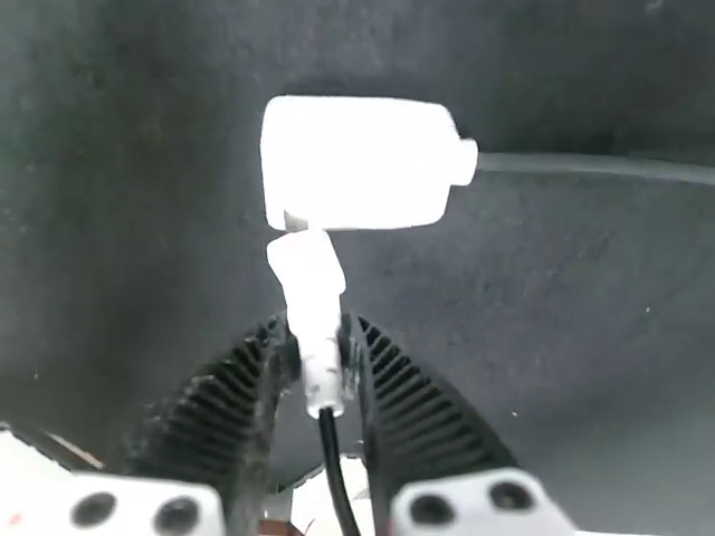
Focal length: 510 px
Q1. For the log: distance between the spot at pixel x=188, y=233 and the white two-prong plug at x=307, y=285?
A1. 69 millimeters

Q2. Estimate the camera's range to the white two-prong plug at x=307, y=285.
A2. 117 millimeters

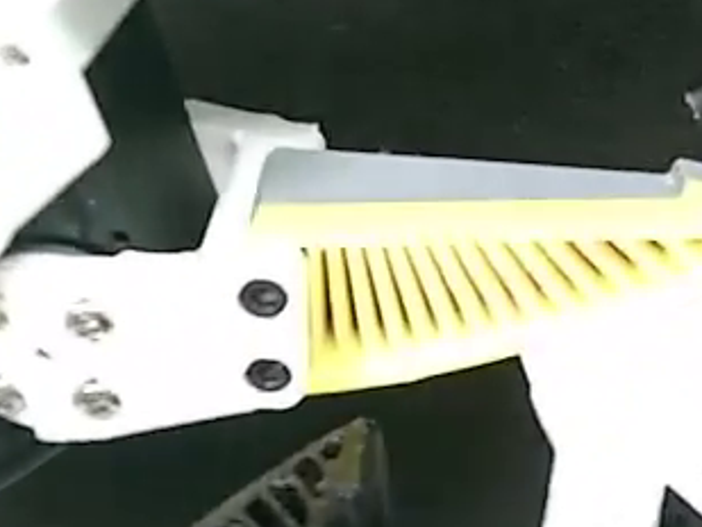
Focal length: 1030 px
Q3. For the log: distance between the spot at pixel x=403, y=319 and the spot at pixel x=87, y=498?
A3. 138 millimeters

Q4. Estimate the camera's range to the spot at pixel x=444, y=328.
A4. 121 millimeters

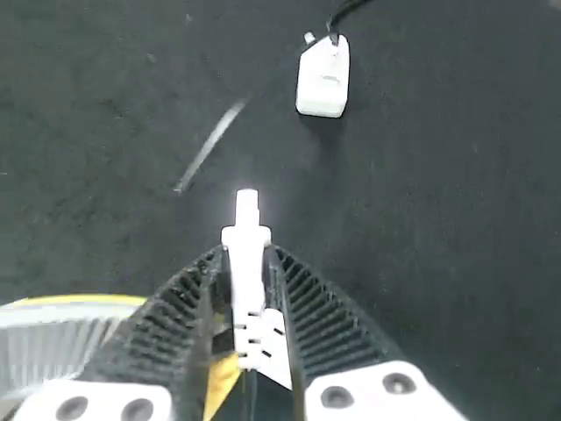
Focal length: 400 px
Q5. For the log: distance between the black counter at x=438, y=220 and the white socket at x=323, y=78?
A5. 107 millimeters

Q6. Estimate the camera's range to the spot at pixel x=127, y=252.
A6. 217 millimeters

